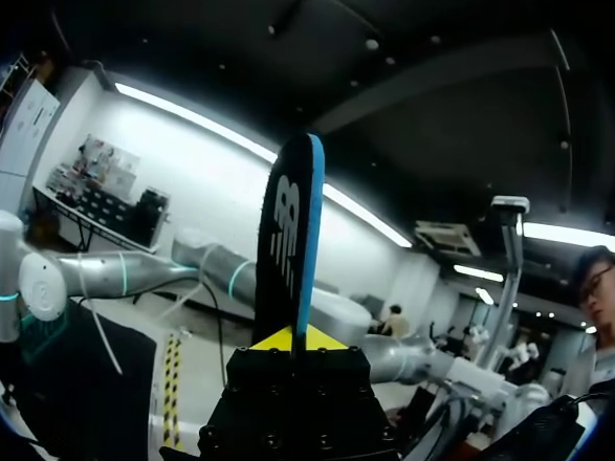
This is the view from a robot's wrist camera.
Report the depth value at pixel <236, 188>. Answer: approximately 9.8 feet
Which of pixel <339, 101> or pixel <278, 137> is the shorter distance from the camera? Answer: pixel <339, 101>
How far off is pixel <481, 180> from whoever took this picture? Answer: approximately 7.5 feet
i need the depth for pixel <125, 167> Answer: approximately 7.2 feet
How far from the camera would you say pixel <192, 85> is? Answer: approximately 7.6 feet
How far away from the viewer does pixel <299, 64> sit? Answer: approximately 6.6 feet
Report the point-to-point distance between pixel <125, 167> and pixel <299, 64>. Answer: approximately 8.6 feet
